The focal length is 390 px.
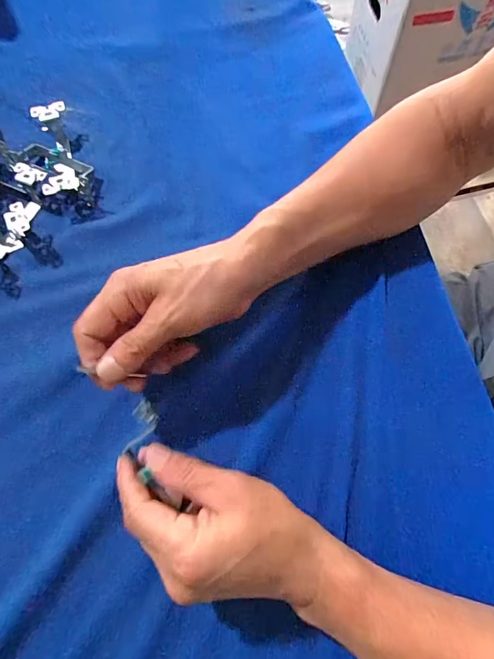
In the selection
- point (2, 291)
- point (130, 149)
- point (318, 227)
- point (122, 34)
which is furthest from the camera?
point (122, 34)

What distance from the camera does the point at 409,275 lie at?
355 mm

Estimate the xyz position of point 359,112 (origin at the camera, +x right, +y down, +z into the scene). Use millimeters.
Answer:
(119, -229, 412)

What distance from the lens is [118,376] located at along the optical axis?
26.5 centimetres

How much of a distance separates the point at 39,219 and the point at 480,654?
465mm

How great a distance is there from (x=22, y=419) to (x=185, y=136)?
0.999 ft

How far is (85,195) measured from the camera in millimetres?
379

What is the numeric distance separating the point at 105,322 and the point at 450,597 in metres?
0.289

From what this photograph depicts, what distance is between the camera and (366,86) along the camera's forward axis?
1040 millimetres

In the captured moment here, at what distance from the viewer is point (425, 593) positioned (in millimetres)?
247

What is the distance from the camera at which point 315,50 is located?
17.42 inches

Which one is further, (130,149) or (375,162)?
(130,149)

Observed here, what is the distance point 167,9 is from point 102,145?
7.82 inches

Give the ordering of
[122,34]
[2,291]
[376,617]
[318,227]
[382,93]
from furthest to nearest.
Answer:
1. [382,93]
2. [122,34]
3. [2,291]
4. [318,227]
5. [376,617]

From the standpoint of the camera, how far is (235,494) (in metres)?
0.238

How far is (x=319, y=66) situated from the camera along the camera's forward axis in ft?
1.427

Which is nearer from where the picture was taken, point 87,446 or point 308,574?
point 308,574

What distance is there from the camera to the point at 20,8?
0.476 m

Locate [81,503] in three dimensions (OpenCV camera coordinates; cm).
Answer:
(-12.6, 13.3, 29.8)

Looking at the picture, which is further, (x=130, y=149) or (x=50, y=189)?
(x=130, y=149)

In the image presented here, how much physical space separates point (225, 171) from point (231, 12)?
0.217 meters

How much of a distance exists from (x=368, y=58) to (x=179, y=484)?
1146 millimetres

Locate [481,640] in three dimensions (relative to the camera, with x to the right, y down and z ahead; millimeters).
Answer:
(136, 180, 226)
